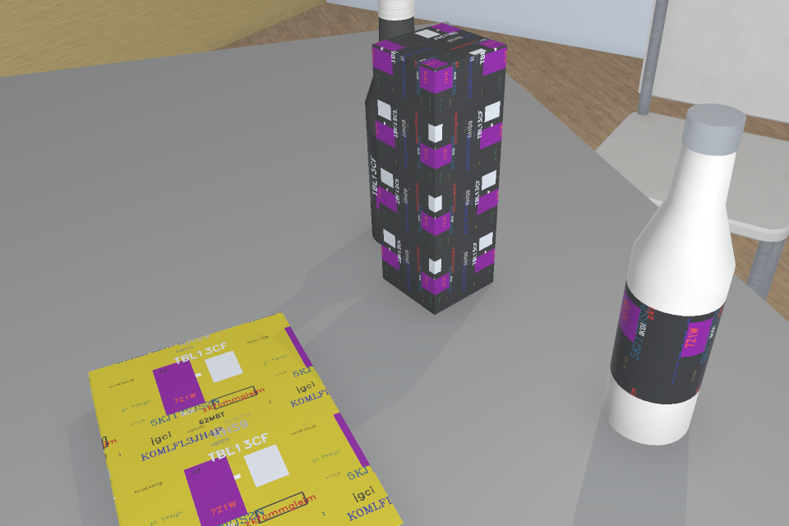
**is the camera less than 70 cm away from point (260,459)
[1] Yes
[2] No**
1

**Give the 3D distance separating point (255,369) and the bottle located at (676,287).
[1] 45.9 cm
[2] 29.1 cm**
2

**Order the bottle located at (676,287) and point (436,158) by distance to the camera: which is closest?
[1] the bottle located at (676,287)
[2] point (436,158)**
1

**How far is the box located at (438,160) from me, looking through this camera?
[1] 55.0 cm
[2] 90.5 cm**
1

